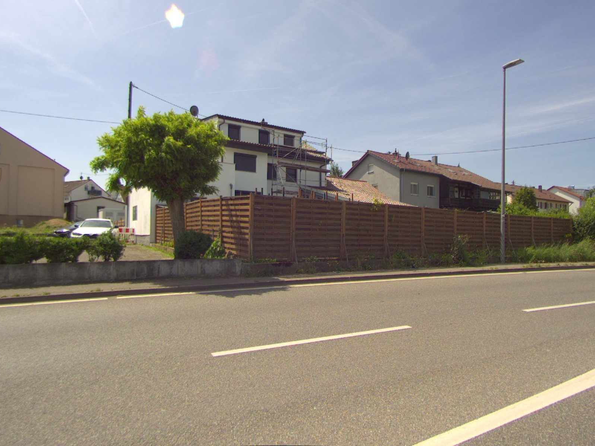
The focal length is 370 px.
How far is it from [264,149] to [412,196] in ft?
69.3

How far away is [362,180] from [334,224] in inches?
1023

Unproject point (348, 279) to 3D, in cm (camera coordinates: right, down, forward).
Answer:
(136, 146, 984)

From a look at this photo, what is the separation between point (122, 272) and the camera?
28.2 feet

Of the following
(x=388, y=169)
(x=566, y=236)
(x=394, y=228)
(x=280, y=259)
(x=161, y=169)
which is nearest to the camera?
(x=161, y=169)

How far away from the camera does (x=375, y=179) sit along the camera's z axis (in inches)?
1640

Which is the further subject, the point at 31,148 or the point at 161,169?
the point at 31,148

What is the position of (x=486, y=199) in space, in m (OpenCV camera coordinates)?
(22.35, -2.67, 44.24)

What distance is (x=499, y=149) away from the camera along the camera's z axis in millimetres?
15894

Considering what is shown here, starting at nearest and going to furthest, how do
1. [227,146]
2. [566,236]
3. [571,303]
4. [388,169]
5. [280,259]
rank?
[571,303], [280,259], [566,236], [227,146], [388,169]

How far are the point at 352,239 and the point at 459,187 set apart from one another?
127 feet

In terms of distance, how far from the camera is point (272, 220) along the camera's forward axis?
1055 cm

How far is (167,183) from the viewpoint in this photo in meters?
9.79

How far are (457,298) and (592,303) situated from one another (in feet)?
8.76

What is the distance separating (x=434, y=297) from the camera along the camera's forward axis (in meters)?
7.83

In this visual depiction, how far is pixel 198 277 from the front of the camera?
8.87 meters

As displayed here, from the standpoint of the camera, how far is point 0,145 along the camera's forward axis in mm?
42837

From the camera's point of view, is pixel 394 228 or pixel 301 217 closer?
pixel 301 217

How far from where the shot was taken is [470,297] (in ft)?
25.9

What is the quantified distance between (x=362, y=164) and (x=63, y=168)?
3849 centimetres

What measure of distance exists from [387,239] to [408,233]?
110 cm

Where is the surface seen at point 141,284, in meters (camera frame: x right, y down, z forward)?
(-3.36, 1.28, 7.76)

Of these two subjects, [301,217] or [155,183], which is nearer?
[155,183]
